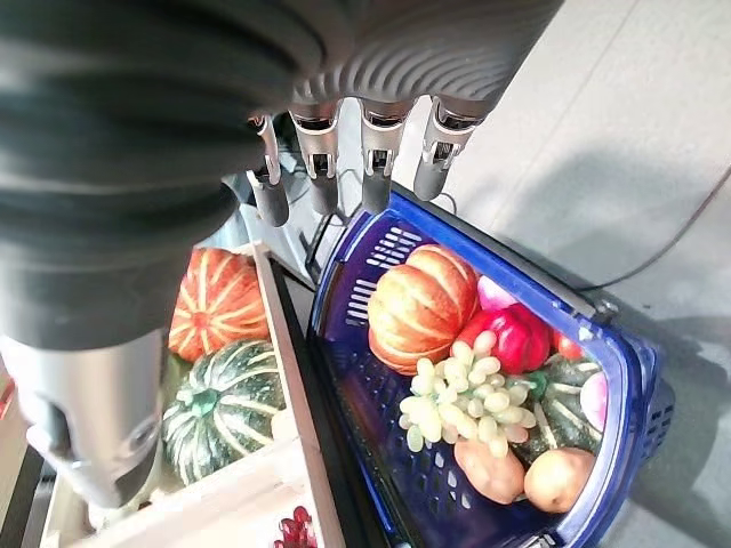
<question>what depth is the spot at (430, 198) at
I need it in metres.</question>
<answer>0.167</answer>
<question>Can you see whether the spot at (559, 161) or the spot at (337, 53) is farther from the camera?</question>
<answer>spot at (559, 161)</answer>
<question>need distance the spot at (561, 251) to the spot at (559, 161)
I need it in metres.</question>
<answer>0.181</answer>
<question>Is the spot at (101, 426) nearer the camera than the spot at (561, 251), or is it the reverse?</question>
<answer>spot at (101, 426)</answer>
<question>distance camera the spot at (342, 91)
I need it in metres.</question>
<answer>0.093</answer>
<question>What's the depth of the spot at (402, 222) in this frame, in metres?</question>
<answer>0.581</answer>
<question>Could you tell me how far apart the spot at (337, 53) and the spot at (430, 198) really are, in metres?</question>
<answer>0.108</answer>
